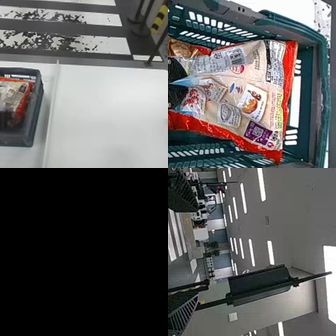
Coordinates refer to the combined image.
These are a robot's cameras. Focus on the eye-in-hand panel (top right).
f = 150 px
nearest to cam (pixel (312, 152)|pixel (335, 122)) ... pixel (312, 152)
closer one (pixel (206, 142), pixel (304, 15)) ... pixel (206, 142)
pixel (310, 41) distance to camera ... 24 centimeters
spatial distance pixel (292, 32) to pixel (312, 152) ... 18 centimeters
